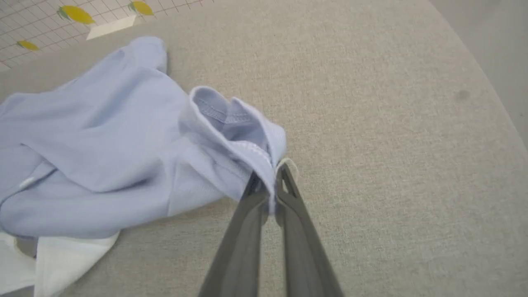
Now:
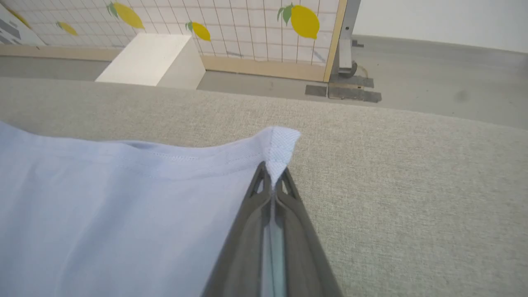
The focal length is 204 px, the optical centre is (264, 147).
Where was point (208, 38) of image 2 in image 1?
[150, 13]
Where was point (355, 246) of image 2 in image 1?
[231, 42]
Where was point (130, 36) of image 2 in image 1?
[84, 33]
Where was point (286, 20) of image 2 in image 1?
out of view
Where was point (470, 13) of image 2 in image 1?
out of view
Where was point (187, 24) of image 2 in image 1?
[129, 5]
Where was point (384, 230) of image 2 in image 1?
[245, 33]
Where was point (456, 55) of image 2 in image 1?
out of view
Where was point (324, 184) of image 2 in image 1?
[216, 28]
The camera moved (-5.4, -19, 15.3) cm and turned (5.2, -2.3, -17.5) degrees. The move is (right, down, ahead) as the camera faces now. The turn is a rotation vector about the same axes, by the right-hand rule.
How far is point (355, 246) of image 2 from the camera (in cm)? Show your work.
Same point in image 1: (231, 42)
Lens distortion: small
Without the rotation = (231, 42) rotated by (-5.2, 2.3, 17.5) degrees = (269, 61)
Parallax in y = 61 − 246 = -185 px
Pixels from centre = 61 − 147 = -86 px
Depth = (focal length × move down − pixels from centre × move ahead) ÷ parallax = (204 × (-19) − (-86) × 15.3) ÷ (-185) = (-3876 − (-1315.8)) ÷ (-185) = -2560.2 ÷ (-185) = 13.8 cm
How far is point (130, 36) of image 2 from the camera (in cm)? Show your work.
Same point in image 1: (84, 33)
Lens distortion: too large to triangulate
Depth by eye ≈ 74.7 cm
